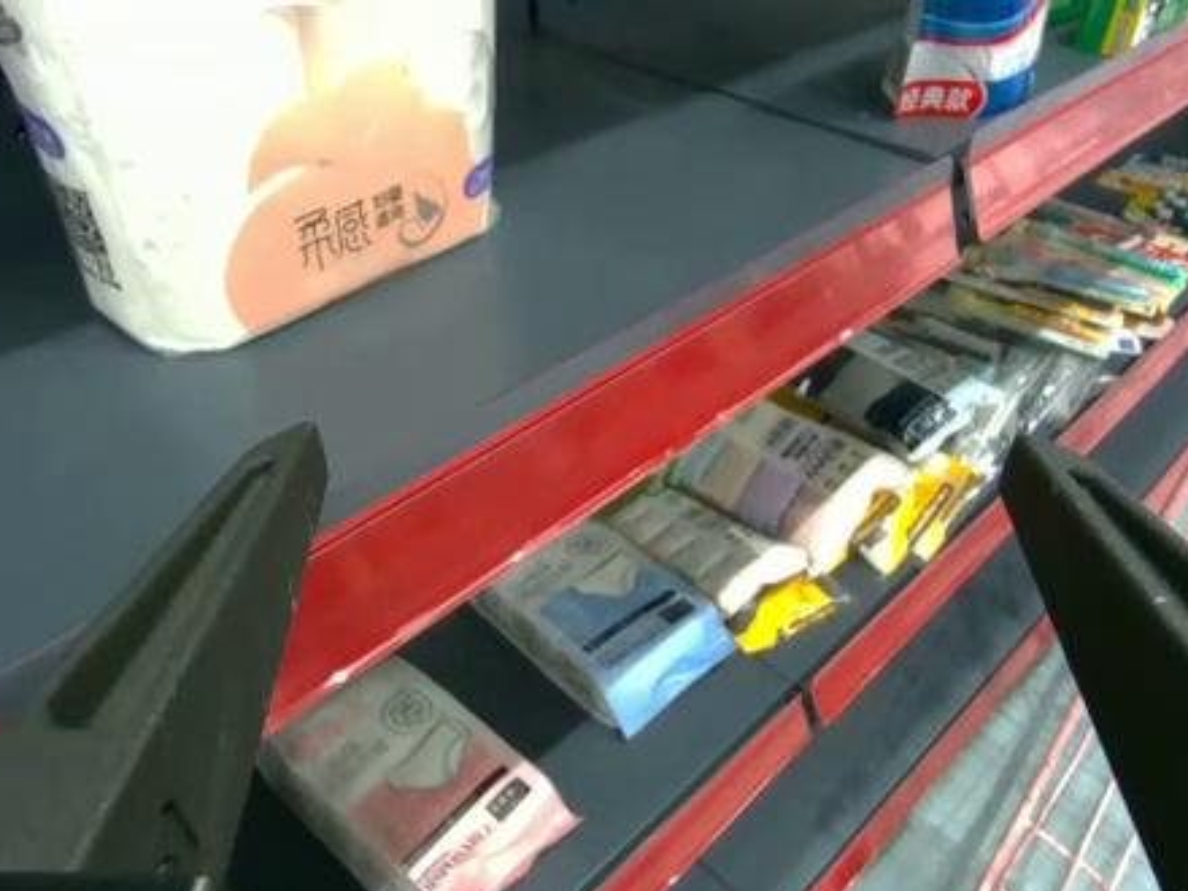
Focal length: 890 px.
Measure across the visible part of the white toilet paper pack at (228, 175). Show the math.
True size ≈ 15.1 cm
Edges: (47, 175), (490, 175)
Apparent size = 490 - 47 = 443 px
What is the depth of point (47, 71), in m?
0.244
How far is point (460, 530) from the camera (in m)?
0.277
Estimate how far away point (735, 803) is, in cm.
67.8
